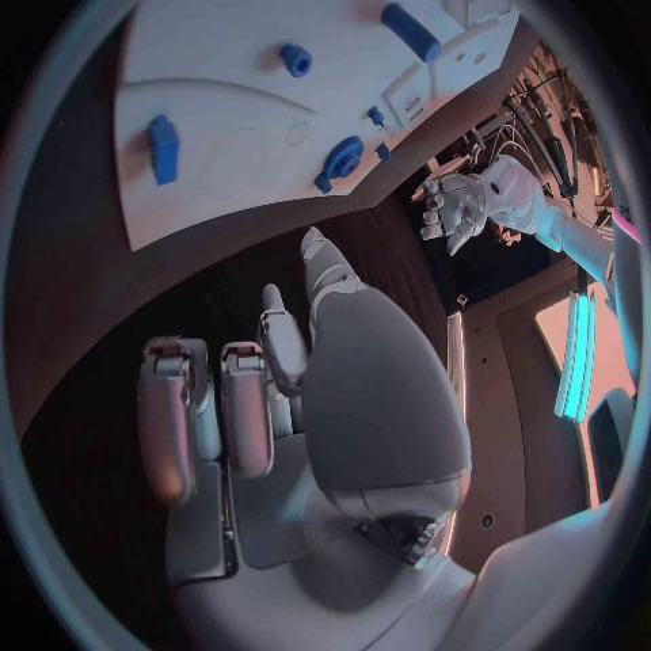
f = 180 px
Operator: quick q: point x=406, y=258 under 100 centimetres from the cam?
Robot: No.
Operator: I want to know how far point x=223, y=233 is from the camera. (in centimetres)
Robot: 20.1
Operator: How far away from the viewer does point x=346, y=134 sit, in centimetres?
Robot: 17.0
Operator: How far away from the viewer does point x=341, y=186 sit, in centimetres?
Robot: 30.9
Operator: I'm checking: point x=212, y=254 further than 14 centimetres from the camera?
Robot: Yes.
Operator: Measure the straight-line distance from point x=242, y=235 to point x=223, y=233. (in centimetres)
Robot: 4.3
